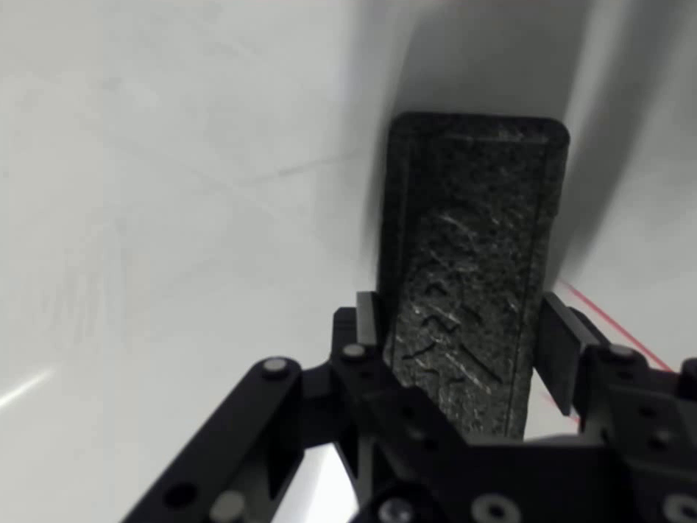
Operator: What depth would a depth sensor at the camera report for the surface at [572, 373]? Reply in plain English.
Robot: It's roughly 13.2 cm from the lens.
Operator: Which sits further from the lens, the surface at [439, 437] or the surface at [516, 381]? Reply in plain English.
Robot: The surface at [516, 381].
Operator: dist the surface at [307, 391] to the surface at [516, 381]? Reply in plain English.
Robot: roughly 7.3 cm
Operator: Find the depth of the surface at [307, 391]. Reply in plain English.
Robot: 11.9 cm from the camera.
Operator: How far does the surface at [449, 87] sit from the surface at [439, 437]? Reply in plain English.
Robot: I get 11.6 cm.
